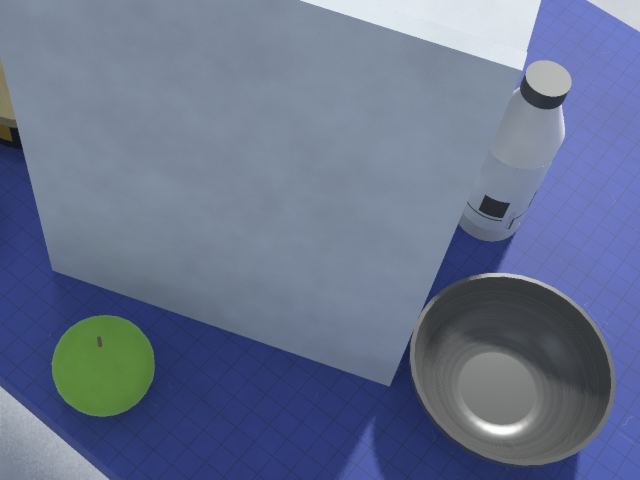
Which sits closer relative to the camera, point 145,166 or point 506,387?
point 145,166

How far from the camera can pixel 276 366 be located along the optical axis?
0.682 meters

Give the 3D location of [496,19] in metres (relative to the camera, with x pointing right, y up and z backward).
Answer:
(0.075, 0.093, -0.421)

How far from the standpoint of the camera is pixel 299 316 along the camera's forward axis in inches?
25.26

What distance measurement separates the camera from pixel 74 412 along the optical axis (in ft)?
2.132

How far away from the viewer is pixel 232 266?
61.6 cm

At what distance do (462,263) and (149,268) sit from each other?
0.235 m

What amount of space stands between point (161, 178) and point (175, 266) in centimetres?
9.5

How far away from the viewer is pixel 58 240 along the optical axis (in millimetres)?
662

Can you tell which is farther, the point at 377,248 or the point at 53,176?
the point at 53,176

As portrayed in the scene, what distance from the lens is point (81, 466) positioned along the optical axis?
140.7 centimetres

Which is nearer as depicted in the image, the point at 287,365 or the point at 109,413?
the point at 109,413

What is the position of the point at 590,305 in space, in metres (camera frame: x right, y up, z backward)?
(0.199, -0.048, -0.735)

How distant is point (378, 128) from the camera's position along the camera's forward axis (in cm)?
46.5

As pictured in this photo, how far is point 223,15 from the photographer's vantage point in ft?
1.431

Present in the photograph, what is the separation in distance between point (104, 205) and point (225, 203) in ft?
0.294

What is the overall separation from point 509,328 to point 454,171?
261 millimetres
